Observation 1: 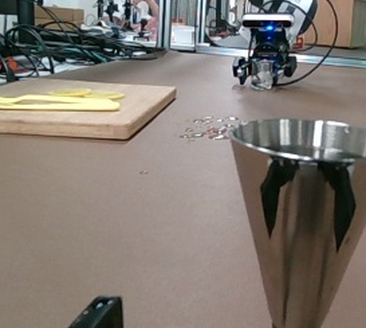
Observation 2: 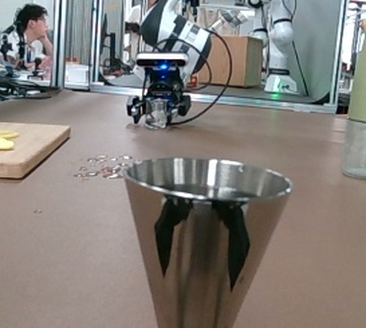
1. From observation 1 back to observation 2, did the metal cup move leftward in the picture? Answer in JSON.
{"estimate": "yes"}
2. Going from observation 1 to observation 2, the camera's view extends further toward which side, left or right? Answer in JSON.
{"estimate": "right"}
